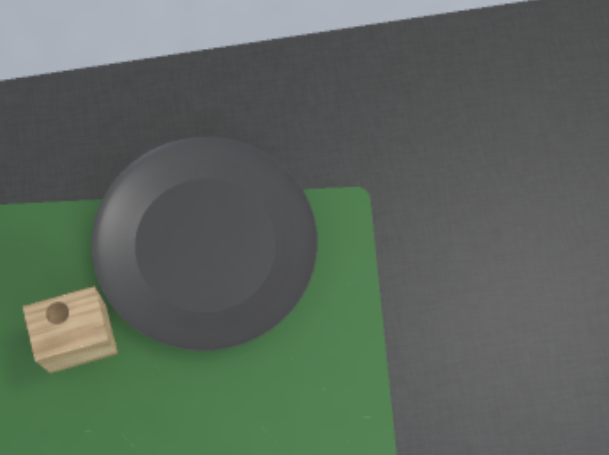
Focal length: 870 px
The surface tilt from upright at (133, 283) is 75 deg.
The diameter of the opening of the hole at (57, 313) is 25 mm.
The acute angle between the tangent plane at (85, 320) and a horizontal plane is 0 deg.
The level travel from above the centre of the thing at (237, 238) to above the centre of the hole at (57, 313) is 184 mm.
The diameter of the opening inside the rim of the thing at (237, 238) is 261 mm.
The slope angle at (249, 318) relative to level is 17 deg.
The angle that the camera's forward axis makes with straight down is 20 deg.
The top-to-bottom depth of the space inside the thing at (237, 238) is 17 mm.
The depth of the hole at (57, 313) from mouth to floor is 22 mm.
